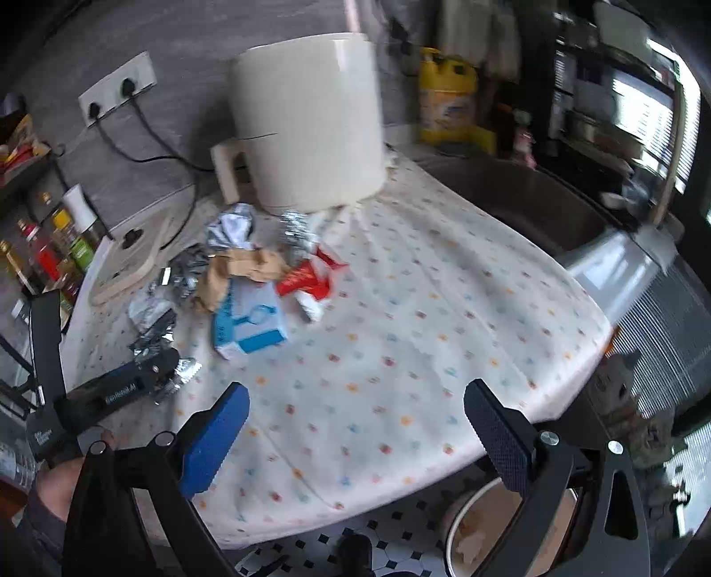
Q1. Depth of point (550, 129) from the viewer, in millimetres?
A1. That's 443 mm.

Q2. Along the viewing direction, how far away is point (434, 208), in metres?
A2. Looks like 0.349 m.

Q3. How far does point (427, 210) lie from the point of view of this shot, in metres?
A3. I'd say 0.350 m.

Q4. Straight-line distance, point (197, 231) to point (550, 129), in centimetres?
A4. Best guess: 81.9 cm.

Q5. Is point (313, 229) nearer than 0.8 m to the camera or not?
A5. yep

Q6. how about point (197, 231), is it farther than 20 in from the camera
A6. nope

